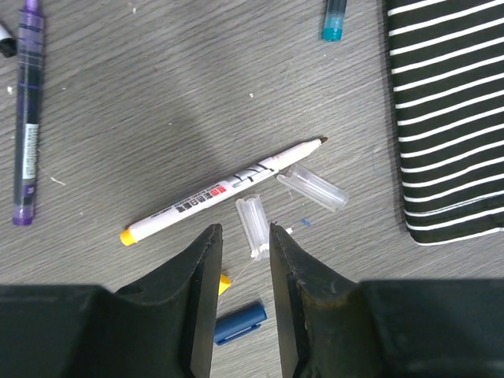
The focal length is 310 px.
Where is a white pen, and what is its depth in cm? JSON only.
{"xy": [266, 168], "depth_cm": 17.7}
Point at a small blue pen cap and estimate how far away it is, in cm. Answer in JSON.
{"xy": [333, 25], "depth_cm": 15.8}
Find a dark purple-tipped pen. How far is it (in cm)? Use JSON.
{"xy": [30, 41], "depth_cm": 14.5}
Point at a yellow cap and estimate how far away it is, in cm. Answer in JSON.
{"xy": [127, 238], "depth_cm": 17.8}
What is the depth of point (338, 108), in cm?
17.8
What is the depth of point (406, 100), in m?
0.17
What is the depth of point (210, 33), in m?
0.16
